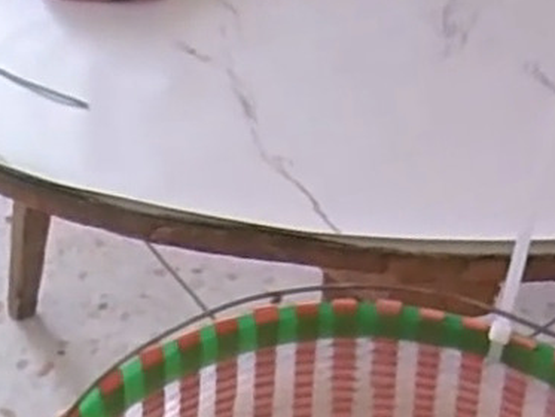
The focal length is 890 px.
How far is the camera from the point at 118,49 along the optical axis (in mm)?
589

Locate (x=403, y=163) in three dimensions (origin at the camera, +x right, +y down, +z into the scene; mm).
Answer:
(69, -25, 487)

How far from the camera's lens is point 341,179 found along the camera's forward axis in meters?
0.475

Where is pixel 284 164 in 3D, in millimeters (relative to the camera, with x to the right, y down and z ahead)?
(4, -24, 488)

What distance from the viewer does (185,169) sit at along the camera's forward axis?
1.596 feet

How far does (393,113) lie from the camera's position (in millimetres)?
523

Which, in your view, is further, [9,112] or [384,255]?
[9,112]

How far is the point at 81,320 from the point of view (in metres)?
1.237

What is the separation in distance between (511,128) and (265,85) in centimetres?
14.9

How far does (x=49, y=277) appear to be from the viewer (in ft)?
4.290

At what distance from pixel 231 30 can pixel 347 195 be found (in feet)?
0.644

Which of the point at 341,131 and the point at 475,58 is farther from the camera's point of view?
the point at 475,58

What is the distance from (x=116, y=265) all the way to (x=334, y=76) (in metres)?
0.841

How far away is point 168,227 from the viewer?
456mm

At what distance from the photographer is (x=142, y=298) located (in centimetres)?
127.4

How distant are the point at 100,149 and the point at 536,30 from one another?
0.305m

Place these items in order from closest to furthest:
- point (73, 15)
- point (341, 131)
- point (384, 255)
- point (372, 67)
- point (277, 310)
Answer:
point (277, 310) → point (384, 255) → point (341, 131) → point (372, 67) → point (73, 15)

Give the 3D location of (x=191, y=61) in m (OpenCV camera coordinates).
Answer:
(-0.056, -0.096, 0.576)

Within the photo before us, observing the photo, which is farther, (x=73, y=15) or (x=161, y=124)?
(x=73, y=15)

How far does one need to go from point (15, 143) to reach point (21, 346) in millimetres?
765

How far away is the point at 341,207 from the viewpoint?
45.6 cm

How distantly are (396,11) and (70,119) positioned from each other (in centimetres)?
24.6

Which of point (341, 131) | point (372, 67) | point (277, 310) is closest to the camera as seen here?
point (277, 310)
